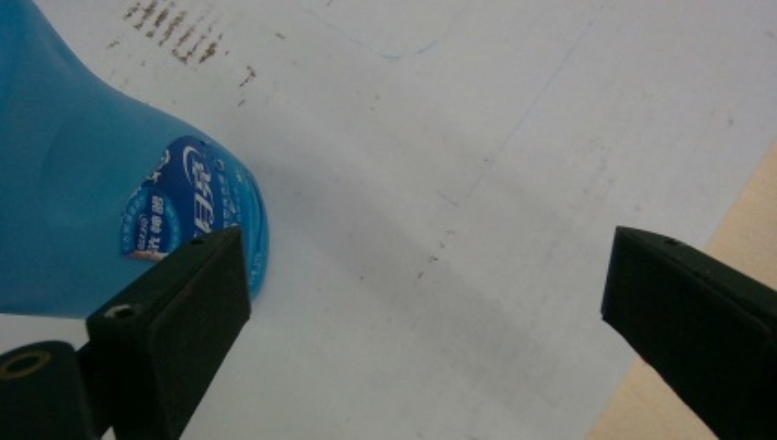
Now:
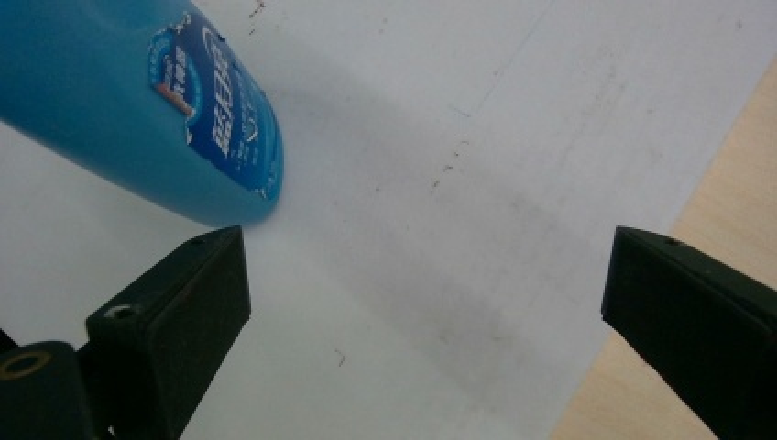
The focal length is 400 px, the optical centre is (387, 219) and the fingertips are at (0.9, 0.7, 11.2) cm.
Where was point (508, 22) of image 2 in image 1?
[500, 107]
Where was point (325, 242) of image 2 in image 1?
[308, 331]
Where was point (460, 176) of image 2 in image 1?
[445, 268]
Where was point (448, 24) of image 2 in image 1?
[439, 106]
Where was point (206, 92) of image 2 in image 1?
[184, 225]
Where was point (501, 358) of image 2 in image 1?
out of view
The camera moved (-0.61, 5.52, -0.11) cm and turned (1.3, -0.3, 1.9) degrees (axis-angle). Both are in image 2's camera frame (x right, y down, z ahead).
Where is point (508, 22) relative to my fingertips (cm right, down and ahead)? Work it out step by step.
In image 1: (500, 107)
Lens distortion: small
Without the rotation = (500, 107) rotated by (-1.3, 0.3, -1.9) degrees = (498, 113)
Disparity in y = 113 - 22 = 91 px
Pixels from centre = 113 - 219 = -106 px
Depth = (focal length * move down - pixels from centre * move ahead) / disparity = (400 * 5.52 - (-106) * (-0.11)) / 91 = (2208 - 11.66) / 91 = 2196.34 / 91 = 24.1 cm
Right of the camera = (x - centre x) * depth / focal length = (508 - 387) * 24.1 / 400 = 7.3 cm
Down from the camera = (y - centre y) * depth / focal length = (22 - 219) * 24.1 / 400 = -11.9 cm
From the fingertips = (right, down, depth) - fingertips = (7.3, -11.9, 24.1) - (0.9, 0.7, 11.2) = (6.4, -12.6, 12.9) cm
Is that point where the fingertips would close? no
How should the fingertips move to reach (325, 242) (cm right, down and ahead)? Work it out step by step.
In image 1: (308, 331)
Lens distortion: small
Without the rotation = (308, 331) rotated by (-1.3, 0.3, -1.9) degrees = (314, 343)
Disparity in y = 343 - 242 = 101 px
Pixels from centre = 343 - 219 = 124 px
Depth = (focal length * move down - pixels from centre * move ahead) / disparity = (400 * 5.52 - 124 * (-0.11)) / 101 = (2208 - (-13.64)) / 101 = 2221.64 / 101 = 22.0 cm
Right of the camera = (x - centre x) * depth / focal length = (325 - 387) * 22.0 / 400 = -3.4 cm
Down from the camera = (y - centre y) * depth / focal length = (242 - 219) * 22.0 / 400 = 1.3 cm
From the fingertips = (right, down, depth) - fingertips = (-3.4, 1.3, 22.0) - (0.9, 0.7, 11.2) = (-4.3, 0.6, 10.8) cm
Is that point where the fingertips would close? no
